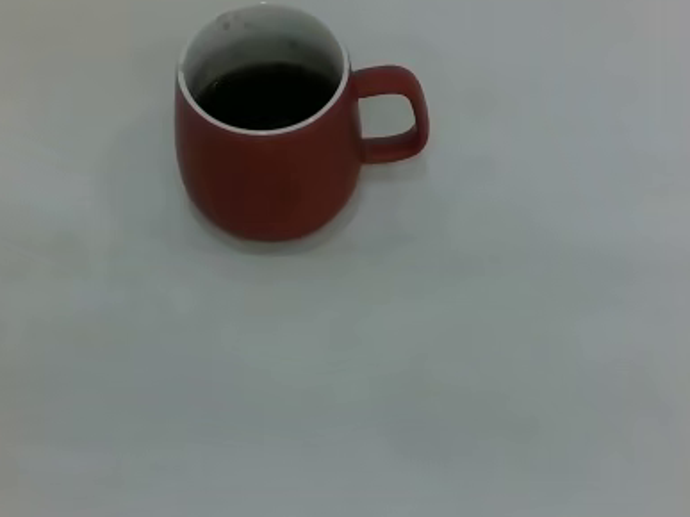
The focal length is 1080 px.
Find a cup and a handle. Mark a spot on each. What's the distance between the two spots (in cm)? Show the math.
Cup: at (262, 182), depth: about 51.4 cm
Handle: at (382, 79), depth: about 52.5 cm
Gap across the image: about 7.7 cm
Depth gap = 52.5 - 51.4 = 1.1 cm
Total distance = sqrt(gap across the image^2 + depth gap^2) = sqrt(7.7^2 + 1.1^2) = 7.8 cm
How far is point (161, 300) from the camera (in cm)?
55.8
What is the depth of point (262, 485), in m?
0.512
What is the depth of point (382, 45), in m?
0.639
